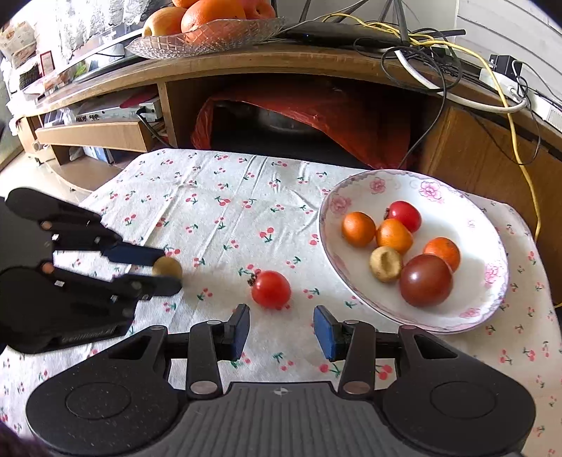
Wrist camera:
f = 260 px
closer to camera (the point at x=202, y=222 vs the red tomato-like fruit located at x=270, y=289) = the red tomato-like fruit located at x=270, y=289
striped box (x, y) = not in frame
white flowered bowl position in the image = x=355, y=196
